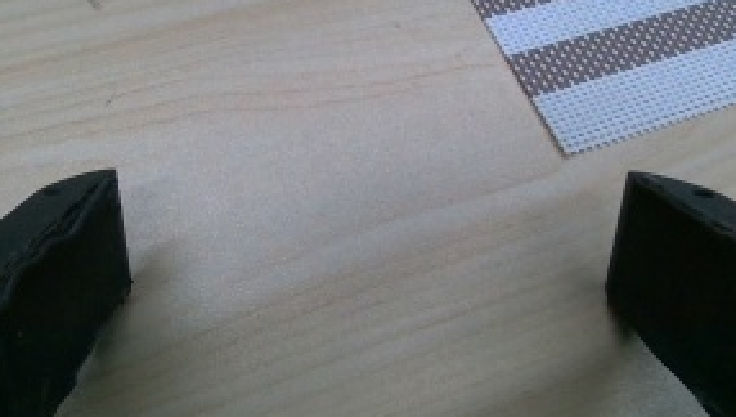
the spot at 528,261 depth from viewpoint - 10.6 centimetres
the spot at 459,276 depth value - 10.3 centimetres
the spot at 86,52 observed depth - 11.7 centimetres
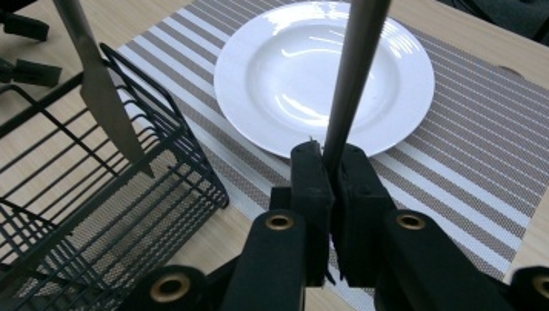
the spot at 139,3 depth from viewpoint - 45.4 centimetres
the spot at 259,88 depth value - 33.9 centimetres
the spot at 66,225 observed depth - 15.2 centimetres
